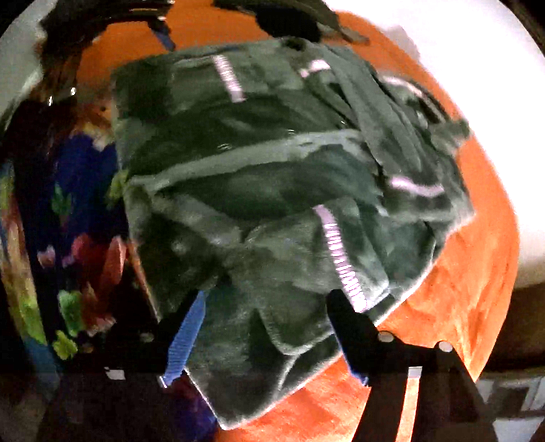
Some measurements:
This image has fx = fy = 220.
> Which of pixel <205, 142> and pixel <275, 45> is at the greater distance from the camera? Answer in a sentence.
Pixel <275, 45> is the farther one.
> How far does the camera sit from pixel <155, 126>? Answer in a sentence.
It's 23.8 cm away.
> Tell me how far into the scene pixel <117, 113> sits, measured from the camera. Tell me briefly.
Depth: 23.6 cm.
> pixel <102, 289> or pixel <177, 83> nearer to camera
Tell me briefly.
Pixel <102, 289>.
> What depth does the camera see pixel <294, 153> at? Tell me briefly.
Approximately 27.2 cm.
